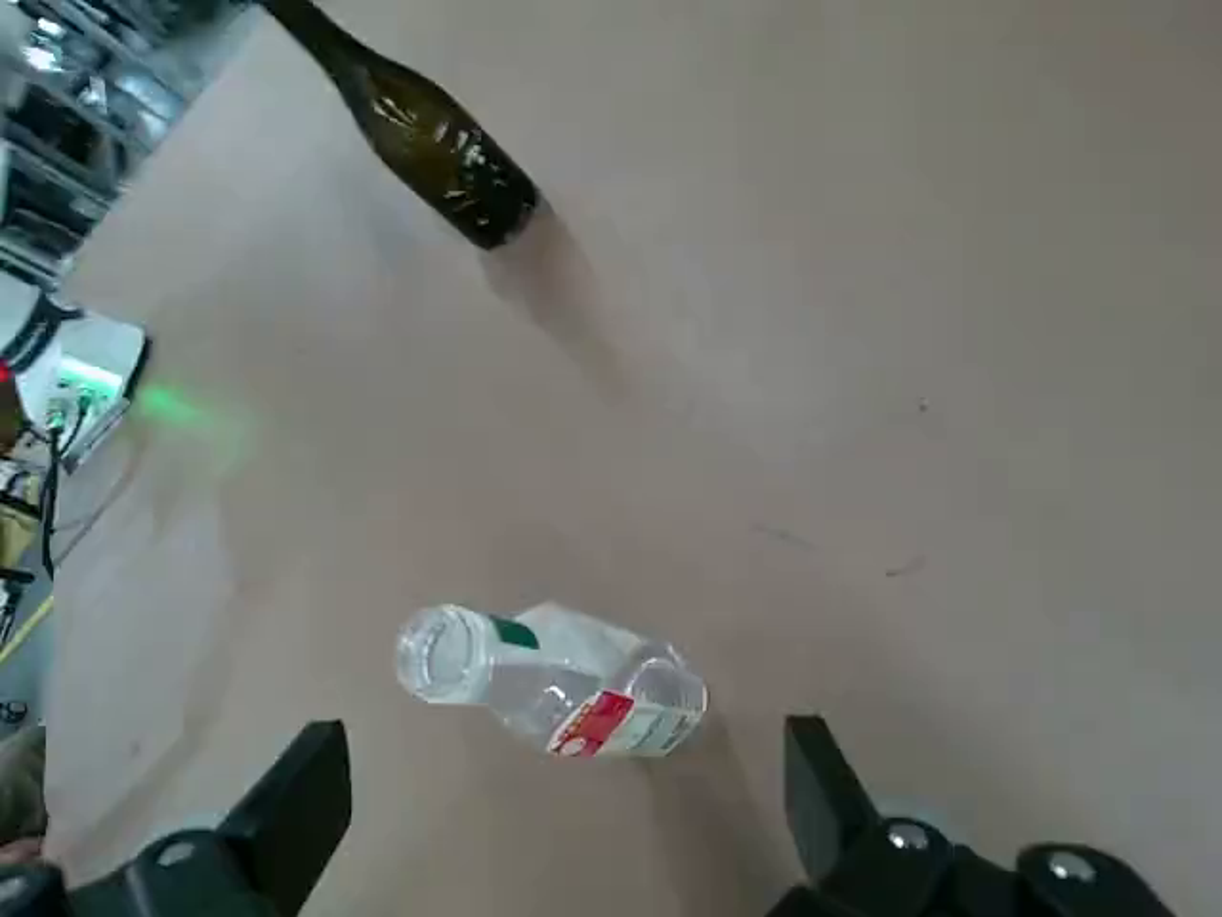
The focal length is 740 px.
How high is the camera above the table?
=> 41.6 cm
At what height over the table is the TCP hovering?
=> 28.2 cm
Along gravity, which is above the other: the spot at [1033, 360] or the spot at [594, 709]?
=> the spot at [594, 709]
